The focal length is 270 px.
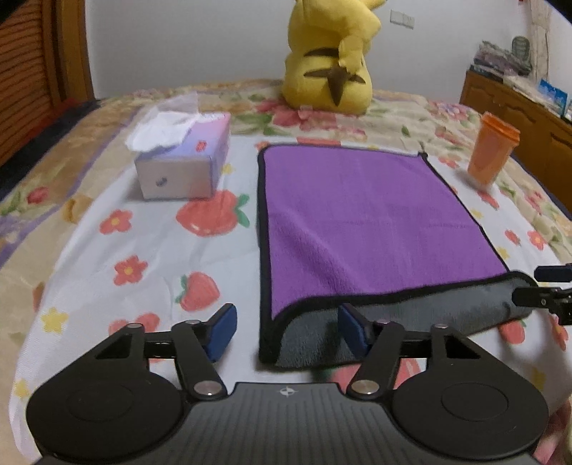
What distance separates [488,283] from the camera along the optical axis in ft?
0.712

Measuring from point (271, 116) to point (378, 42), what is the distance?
129.1cm

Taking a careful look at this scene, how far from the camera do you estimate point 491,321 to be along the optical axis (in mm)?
188

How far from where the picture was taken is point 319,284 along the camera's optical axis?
0.214 m

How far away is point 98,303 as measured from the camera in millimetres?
180

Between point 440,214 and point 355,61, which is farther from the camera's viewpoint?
point 355,61

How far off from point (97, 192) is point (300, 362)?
363 mm

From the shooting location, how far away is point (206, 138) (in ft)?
0.904

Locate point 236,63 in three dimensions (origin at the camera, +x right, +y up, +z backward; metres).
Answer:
(-0.311, 1.084, -1.268)

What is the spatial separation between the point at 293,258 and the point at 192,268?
0.287 feet

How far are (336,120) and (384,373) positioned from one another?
1.975 feet

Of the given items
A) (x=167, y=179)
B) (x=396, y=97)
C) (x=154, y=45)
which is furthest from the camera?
(x=154, y=45)

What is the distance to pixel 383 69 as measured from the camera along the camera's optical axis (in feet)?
4.379

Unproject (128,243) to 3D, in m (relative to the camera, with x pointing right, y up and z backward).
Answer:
(-0.160, 0.005, -0.232)

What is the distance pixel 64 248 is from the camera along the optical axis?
0.698ft

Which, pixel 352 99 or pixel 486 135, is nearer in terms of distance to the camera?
pixel 486 135

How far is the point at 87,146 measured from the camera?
0.388 meters
